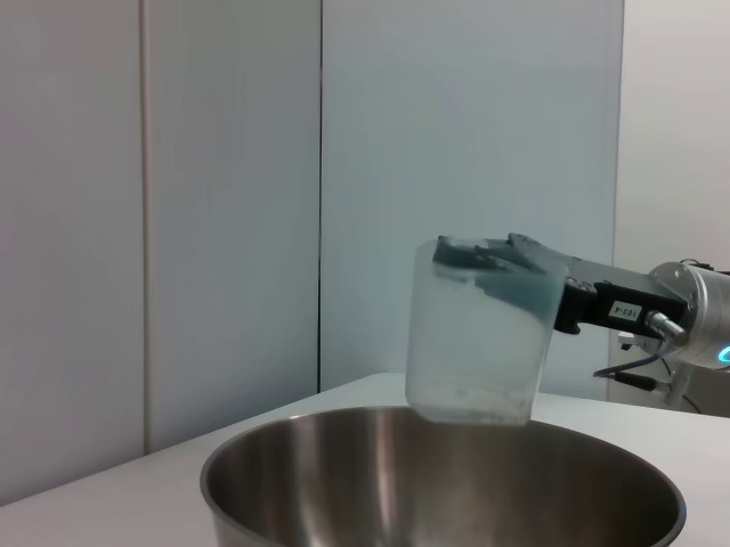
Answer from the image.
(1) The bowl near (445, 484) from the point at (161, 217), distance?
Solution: ~37.0 centimetres
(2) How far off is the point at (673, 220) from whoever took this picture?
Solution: ~237.8 centimetres
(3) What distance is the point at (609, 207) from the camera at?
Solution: ~81.2 centimetres
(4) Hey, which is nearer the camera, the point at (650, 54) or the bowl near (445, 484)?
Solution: the bowl near (445, 484)
